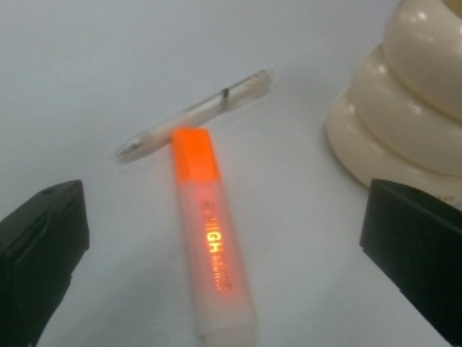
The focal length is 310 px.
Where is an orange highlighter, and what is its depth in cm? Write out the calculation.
Position in the image: (225, 320)
Endpoints: (187, 241), (234, 235)
Apparent span = sqrt((234 - 187)^2 + (241 - 235)^2) = 47 px
True span: about 2.4 cm
Depth = focal length * true span / apparent span = 310 * 2.4 / 47 = 15.8 cm
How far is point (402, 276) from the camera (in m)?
0.079
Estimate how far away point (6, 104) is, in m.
0.199
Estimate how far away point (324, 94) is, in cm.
26.3
